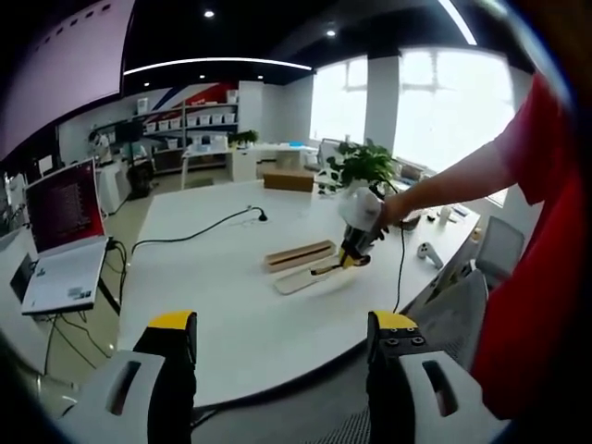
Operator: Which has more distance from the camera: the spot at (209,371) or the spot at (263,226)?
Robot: spot at (263,226)
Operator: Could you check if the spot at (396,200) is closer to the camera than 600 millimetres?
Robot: yep
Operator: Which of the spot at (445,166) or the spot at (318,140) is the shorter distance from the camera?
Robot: spot at (445,166)
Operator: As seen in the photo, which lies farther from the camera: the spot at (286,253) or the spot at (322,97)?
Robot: spot at (322,97)
